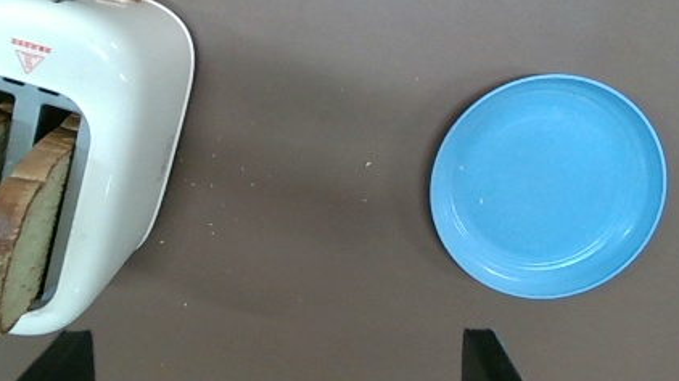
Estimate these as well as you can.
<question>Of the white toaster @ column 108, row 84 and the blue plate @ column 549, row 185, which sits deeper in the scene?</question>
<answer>the blue plate</answer>
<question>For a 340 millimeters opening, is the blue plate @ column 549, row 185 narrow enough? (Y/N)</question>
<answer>Y</answer>
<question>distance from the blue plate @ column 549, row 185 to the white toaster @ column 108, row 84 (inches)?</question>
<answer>about 14.8 inches</answer>
